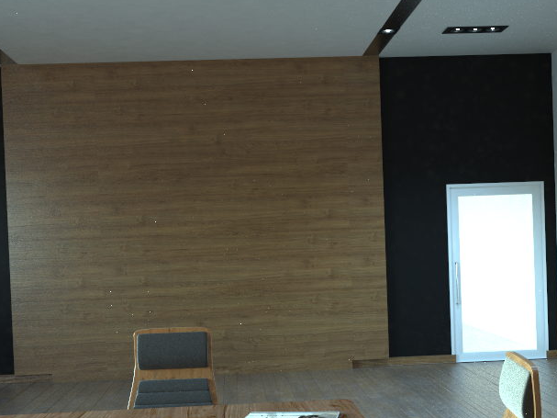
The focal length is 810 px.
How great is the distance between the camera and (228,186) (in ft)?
31.6

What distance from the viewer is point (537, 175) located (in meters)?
9.96

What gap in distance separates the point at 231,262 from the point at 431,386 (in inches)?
109

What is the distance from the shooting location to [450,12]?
8.06 metres

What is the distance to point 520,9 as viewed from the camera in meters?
8.06

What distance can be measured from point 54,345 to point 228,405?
20.5 feet

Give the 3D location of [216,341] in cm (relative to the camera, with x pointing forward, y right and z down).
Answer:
(955, -74, 157)

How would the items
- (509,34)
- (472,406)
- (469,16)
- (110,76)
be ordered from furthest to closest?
(110,76), (509,34), (469,16), (472,406)

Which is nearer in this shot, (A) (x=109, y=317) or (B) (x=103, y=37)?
(B) (x=103, y=37)

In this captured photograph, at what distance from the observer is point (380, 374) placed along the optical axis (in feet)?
30.0

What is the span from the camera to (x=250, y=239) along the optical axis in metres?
9.62

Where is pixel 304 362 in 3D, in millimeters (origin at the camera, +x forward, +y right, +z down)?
(9596, 306, 1826)

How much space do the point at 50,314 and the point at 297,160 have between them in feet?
11.2

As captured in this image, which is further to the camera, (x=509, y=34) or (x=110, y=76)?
(x=110, y=76)

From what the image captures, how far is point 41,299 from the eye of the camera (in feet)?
31.0

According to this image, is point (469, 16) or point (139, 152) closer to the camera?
point (469, 16)

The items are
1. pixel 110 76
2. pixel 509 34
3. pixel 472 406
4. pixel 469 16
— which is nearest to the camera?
pixel 472 406

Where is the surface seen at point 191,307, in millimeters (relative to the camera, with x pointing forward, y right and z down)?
(9547, -1031, 1161)

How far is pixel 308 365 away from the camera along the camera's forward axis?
9.57 meters

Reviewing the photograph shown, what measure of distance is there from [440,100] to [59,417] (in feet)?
24.1

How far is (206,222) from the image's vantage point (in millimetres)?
9601

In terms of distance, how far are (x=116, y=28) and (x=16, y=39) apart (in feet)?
3.57

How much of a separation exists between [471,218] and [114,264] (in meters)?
4.32
